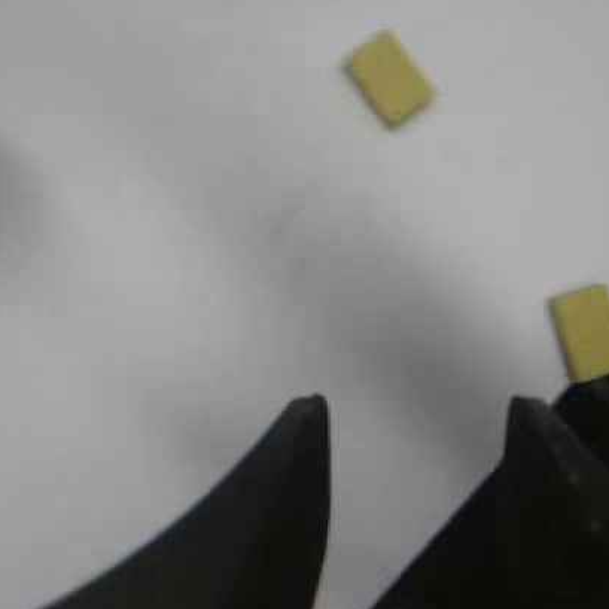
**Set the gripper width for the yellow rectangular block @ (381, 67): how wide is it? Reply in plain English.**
Edge to edge, the yellow rectangular block @ (381, 67) spans 2.2 centimeters.

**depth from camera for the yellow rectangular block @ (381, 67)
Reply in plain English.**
The camera sees the yellow rectangular block @ (381, 67) at a depth of 27.5 centimeters.

